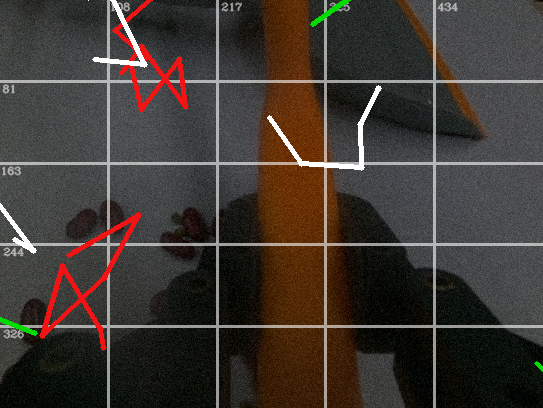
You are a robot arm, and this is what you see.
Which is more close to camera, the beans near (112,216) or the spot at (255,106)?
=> beans near (112,216)
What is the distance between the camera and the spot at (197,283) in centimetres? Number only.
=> 7.2
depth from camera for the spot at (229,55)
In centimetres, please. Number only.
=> 23.4
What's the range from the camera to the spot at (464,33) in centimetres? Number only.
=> 31.7
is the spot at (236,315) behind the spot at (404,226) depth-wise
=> no
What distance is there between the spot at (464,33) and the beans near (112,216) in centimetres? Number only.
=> 32.1
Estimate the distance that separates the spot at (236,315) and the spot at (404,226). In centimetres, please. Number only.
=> 13.6
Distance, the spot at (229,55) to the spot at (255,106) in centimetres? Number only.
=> 4.7
